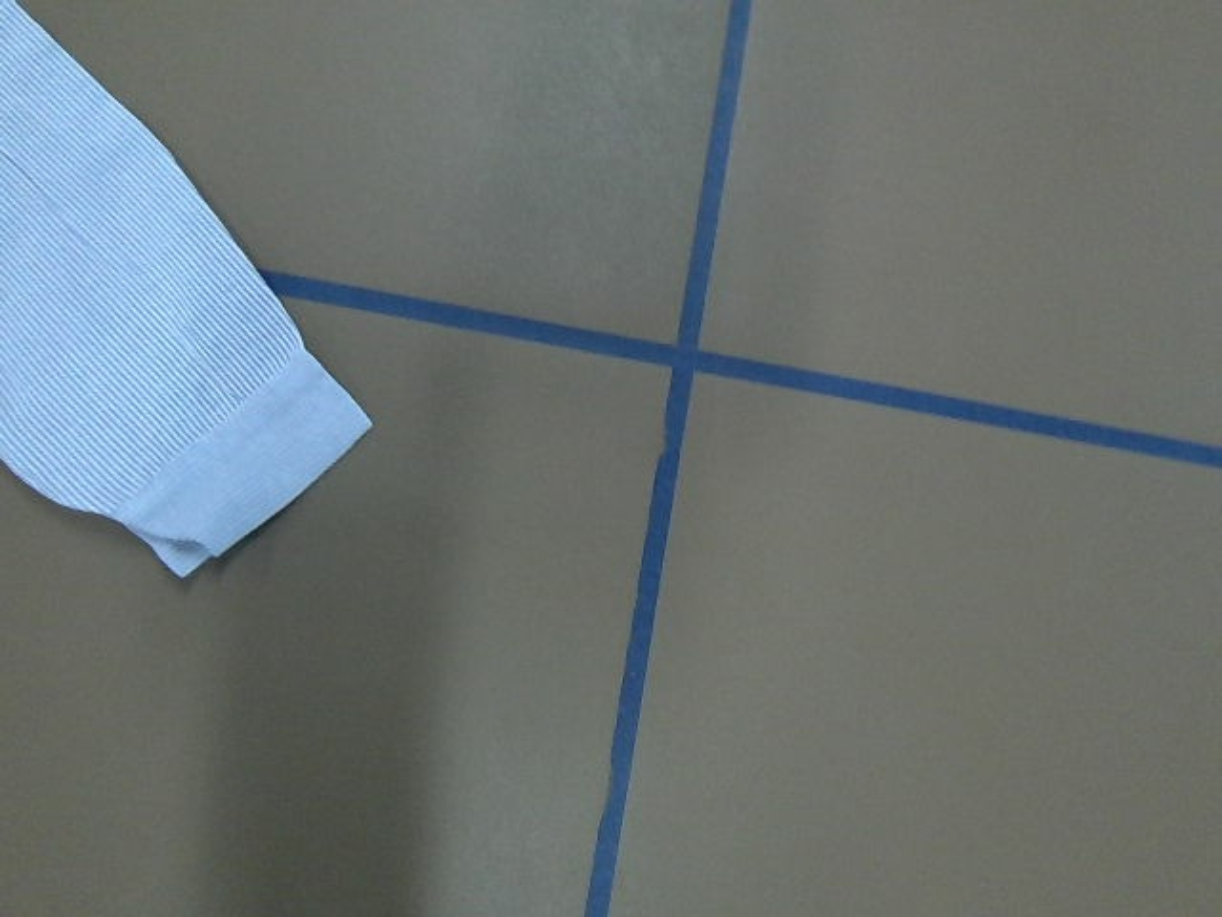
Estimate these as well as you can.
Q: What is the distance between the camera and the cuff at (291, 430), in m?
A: Measured from the camera, the cuff at (291, 430) is 0.381 m away.
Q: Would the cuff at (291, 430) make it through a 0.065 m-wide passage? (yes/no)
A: Yes
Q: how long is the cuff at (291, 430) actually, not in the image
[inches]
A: Judging from the image, the cuff at (291, 430) is about 4.0 in long.
